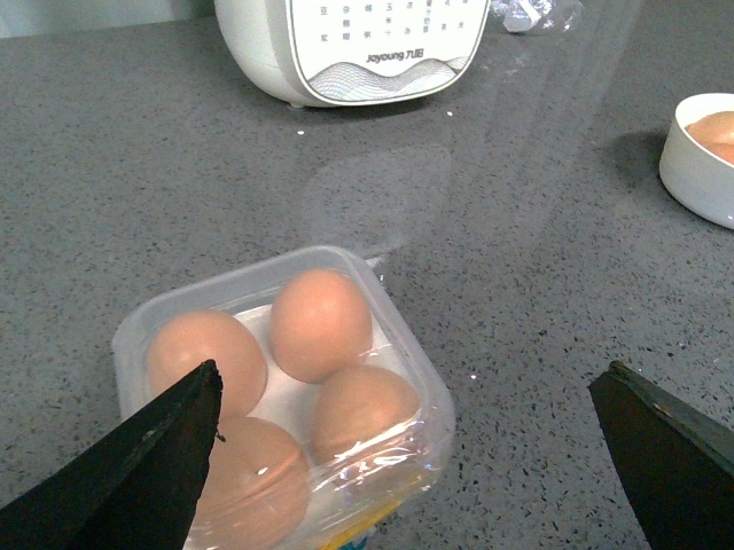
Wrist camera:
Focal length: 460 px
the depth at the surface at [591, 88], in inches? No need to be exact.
17 in.
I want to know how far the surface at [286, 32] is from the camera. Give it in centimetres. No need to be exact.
29 cm.
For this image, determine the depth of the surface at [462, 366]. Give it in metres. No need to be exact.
0.22 m.
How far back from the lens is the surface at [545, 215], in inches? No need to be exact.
12 in.
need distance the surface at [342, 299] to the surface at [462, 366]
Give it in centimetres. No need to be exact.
8 cm.
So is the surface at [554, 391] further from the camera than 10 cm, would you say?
Yes.
